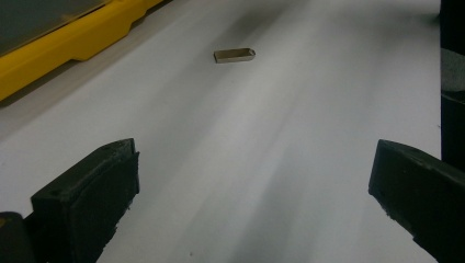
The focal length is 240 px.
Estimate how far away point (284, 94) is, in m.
0.203
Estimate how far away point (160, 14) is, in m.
0.252
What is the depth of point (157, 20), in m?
0.245
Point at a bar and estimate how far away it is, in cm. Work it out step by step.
Location: (234, 56)
Edge pixels: (214, 57), (254, 53)
Size in pixels = √((254 - 214)² + (57 - 53)²) = 40 px
Real size ≈ 3.9 cm
Depth = focal length × real size / size in pixels = 240 × 3.9 / 40 = 23.4 cm
